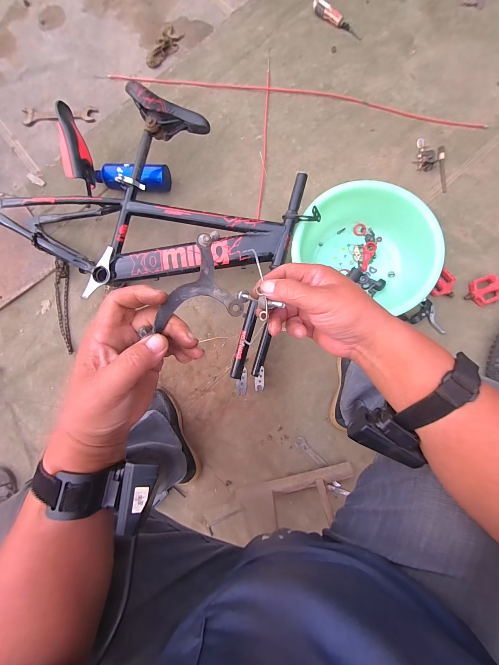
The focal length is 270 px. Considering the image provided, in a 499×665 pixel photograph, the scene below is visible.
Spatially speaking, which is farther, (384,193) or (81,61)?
(81,61)

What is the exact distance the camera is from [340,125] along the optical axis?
832mm

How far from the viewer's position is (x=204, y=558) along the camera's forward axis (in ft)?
1.18

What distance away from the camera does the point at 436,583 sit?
0.28 metres

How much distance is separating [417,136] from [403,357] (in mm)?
913

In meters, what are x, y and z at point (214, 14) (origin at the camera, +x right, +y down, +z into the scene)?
(-0.114, -1.030, 0.875)

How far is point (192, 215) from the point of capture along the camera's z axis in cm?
70.6

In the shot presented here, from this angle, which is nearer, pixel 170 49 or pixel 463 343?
pixel 463 343

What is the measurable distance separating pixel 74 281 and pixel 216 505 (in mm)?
774

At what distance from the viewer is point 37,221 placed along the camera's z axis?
82.5cm

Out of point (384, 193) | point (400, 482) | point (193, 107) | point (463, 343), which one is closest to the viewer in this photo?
point (400, 482)

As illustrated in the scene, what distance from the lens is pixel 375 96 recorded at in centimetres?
82.8

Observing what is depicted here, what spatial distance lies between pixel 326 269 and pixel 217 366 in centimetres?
56.5

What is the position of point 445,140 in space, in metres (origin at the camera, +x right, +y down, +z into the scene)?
(0.587, -0.573, 0.809)

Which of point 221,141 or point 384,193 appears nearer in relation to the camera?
point 384,193

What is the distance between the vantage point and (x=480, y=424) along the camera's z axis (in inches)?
8.67

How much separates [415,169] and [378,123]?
0.18 meters

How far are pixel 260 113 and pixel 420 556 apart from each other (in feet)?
3.56

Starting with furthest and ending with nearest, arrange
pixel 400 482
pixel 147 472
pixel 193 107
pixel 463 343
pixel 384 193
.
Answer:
pixel 193 107 > pixel 463 343 > pixel 384 193 > pixel 400 482 > pixel 147 472

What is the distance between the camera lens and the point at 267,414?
2.497 ft

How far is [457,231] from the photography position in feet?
2.61

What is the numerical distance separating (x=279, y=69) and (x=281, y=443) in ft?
3.72

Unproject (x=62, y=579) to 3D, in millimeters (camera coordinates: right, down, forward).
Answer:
(-153, 203, 222)
